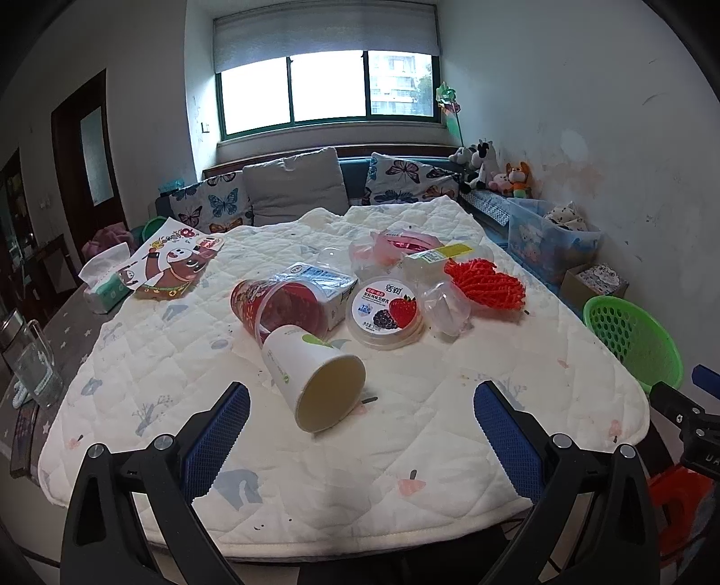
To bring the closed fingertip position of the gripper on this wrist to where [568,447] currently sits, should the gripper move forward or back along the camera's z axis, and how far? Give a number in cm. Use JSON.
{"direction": "back", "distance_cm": 7.2}

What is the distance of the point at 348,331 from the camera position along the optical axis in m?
0.33

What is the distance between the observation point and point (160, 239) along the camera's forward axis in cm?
51.4

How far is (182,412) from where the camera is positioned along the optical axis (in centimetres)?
23.4

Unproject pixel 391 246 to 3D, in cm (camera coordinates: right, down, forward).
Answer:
(4.9, -9.1, 41.2)

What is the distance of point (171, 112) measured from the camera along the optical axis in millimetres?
1260

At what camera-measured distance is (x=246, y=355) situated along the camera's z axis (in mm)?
306

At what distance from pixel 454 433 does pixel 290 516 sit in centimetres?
15.3

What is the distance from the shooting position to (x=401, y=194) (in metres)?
1.58

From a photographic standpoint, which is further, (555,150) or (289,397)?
(555,150)

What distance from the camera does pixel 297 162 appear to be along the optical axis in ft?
4.91

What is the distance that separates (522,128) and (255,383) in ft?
5.85

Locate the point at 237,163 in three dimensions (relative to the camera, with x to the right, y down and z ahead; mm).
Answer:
(-940, -1101, 1785)

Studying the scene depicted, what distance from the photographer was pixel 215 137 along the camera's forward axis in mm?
1904

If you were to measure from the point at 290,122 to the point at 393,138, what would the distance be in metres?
0.95

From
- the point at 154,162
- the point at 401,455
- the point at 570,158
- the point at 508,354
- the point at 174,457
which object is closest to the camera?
the point at 174,457

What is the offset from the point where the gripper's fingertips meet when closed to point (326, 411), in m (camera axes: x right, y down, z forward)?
(-0.027, 0.053, 0.091)

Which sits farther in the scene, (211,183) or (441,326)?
(211,183)

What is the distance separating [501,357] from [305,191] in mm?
1538

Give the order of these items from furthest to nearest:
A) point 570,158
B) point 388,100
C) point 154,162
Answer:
1. point 388,100
2. point 154,162
3. point 570,158

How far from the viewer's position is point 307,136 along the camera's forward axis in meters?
2.04

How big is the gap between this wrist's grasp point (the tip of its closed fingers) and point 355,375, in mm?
96

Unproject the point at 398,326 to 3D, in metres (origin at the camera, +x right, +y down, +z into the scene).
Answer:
(0.042, 0.022, 0.299)

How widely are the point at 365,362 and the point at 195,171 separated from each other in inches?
79.90

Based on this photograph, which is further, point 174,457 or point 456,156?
point 456,156

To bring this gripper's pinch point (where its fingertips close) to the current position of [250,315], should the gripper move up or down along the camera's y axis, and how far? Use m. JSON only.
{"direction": "up", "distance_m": 0.026}

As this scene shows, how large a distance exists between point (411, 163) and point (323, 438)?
5.651 feet
